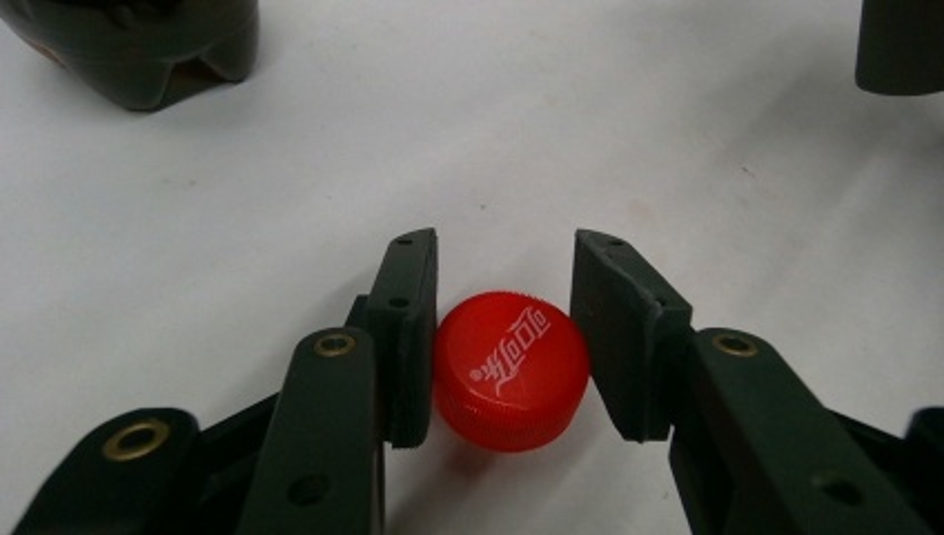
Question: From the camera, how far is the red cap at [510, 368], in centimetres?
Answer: about 8.5 centimetres

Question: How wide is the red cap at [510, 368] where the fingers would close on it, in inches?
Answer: about 1.1 inches

